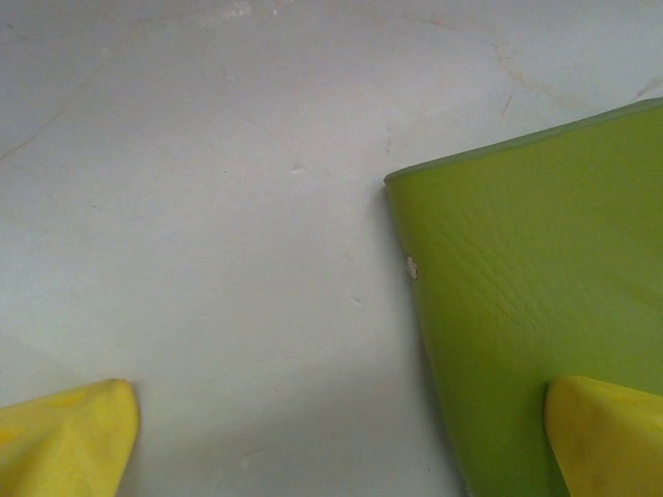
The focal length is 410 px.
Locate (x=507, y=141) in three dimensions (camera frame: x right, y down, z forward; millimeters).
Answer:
(45, -28, 105)

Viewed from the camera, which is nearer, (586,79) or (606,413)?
(606,413)

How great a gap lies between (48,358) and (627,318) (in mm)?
134

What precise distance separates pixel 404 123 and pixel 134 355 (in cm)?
8.6

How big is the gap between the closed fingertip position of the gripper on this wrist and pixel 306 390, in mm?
11

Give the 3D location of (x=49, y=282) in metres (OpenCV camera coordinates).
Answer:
(-0.063, 0.008, 0.090)

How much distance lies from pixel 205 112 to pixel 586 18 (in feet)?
0.344

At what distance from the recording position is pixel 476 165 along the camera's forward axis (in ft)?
0.292

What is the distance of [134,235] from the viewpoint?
0.305 feet

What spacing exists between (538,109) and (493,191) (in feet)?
0.121

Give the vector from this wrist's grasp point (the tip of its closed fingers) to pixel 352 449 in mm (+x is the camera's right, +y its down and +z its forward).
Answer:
(4, 17, 10)

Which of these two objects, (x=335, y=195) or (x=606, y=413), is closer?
(x=606, y=413)

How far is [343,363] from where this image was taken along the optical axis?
0.102 metres

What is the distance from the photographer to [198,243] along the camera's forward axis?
0.095m

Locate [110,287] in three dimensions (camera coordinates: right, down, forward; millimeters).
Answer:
(-51, 9, 93)

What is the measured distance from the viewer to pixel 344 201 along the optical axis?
10.1cm

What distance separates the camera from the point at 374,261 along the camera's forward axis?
0.337ft

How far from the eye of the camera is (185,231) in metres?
0.095

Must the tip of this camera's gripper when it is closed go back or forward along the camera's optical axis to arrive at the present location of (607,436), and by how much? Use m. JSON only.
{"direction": "back", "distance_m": 0.021}

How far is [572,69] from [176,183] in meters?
0.108

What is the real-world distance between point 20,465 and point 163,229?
5.0 centimetres

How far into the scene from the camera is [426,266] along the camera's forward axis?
91mm

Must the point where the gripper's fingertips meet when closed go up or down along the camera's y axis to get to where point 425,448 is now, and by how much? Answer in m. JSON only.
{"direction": "down", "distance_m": 0.018}

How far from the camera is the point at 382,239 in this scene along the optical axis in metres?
0.103

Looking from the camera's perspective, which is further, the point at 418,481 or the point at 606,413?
the point at 418,481
